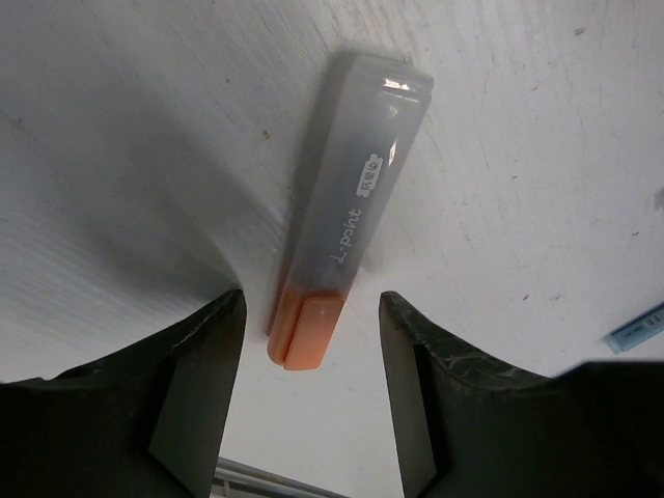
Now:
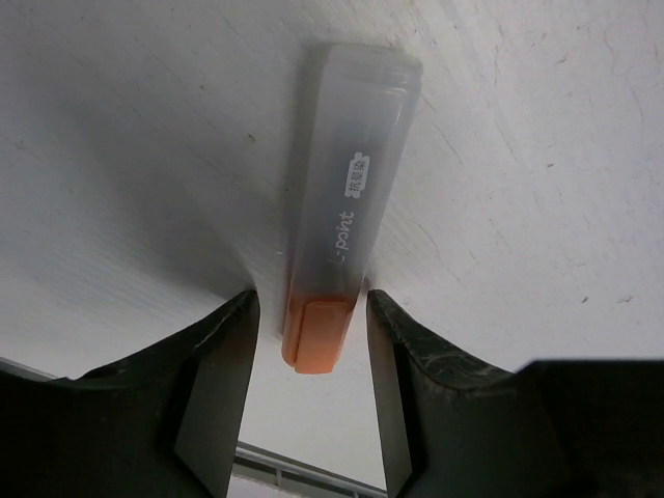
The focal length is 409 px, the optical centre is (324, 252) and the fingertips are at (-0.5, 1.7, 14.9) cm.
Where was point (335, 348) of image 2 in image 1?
[324, 344]
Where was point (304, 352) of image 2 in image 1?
[295, 349]
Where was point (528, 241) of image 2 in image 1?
[489, 243]
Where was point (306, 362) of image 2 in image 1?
[296, 359]
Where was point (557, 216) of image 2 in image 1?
[514, 222]
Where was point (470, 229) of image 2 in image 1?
[444, 231]
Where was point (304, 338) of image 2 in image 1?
[297, 335]
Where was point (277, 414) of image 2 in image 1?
[240, 417]
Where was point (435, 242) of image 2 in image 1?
[413, 242]
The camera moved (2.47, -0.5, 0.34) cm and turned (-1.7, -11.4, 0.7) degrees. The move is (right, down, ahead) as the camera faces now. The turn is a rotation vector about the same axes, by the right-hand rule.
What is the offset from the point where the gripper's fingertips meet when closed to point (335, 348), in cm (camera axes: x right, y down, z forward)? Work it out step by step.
In image 1: (324, 344)
Lens distortion: small
With the camera's turn undone = (324, 344) rotated by (1.7, 11.4, -0.7) degrees = (407, 333)
Disparity in x = 407 - 335 = 72 px
Pixels from centre = 407 - 324 = 83 px
Depth = (focal length * move right - pixels from centre * move ahead) / disparity = (409 * 2.47 - 83 * 0.34) / 72 = (1010.23 - 28.22) / 72 = 982.01 / 72 = 13.6 cm
Right of the camera = (x - centre x) * depth / focal length = (335 - 324) * 13.6 / 409 = 0.4 cm
Down from the camera = (y - centre y) * depth / focal length = (348 - 252) * 13.6 / 409 = 3.2 cm
Offset = (right, down, depth) - fingertips = (0.4, 3.2, 13.6) - (-0.5, 1.7, 14.9) = (0.9, 1.5, -1.3) cm
If I closed now, would that point be between the fingertips? yes
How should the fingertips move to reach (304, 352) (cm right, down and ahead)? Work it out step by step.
In image 1: (295, 349)
Lens distortion: small
With the camera's turn undone = (295, 349) rotated by (1.7, 11.4, -0.7) degrees = (378, 337)
Disparity in x = 378 - 304 = 74 px
Pixels from centre = 378 - 324 = 54 px
Depth = (focal length * move right - pixels from centre * move ahead) / disparity = (409 * 2.47 - 54 * 0.34) / 74 = (1010.23 - 18.36) / 74 = 991.87 / 74 = 13.4 cm
Right of the camera = (x - centre x) * depth / focal length = (304 - 324) * 13.4 / 409 = -0.7 cm
Down from the camera = (y - centre y) * depth / focal length = (352 - 252) * 13.4 / 409 = 3.3 cm
Offset = (right, down, depth) - fingertips = (-0.7, 3.3, 13.4) - (-0.5, 1.7, 14.9) = (-0.2, 1.6, -1.5) cm
If I closed now, would that point be between the fingertips? yes
